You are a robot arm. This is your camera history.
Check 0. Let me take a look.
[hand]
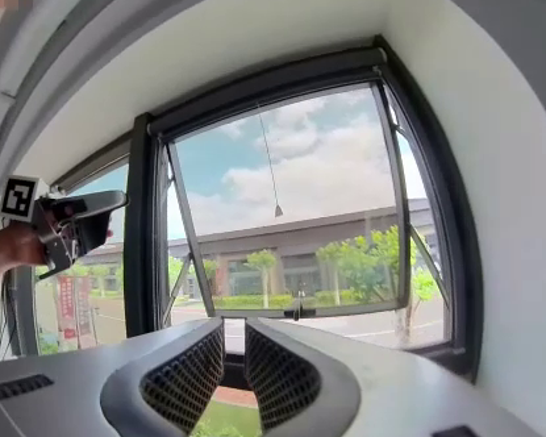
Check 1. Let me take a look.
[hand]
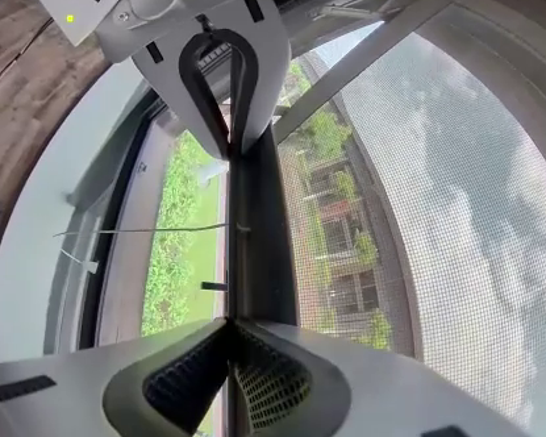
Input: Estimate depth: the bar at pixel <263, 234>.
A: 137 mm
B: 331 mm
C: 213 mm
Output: A: 137 mm
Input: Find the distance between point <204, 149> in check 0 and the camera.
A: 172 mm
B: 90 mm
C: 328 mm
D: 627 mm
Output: D: 627 mm
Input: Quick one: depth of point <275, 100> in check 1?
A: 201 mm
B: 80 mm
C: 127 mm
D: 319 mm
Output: C: 127 mm
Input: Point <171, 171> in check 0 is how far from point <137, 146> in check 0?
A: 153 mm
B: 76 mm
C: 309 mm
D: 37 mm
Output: A: 153 mm
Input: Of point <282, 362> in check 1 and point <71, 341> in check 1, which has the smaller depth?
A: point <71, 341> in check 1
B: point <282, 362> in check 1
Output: B: point <282, 362> in check 1
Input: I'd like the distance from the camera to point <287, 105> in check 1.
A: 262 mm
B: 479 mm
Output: B: 479 mm
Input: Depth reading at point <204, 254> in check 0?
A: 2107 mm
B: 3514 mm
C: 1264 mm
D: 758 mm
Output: D: 758 mm
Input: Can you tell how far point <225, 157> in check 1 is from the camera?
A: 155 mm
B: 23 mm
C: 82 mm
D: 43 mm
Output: A: 155 mm
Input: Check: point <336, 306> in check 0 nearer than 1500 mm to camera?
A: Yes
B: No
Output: A: Yes
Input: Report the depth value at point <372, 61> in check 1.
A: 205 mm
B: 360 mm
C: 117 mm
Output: B: 360 mm
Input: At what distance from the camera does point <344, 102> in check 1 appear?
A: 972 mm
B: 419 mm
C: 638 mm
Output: B: 419 mm
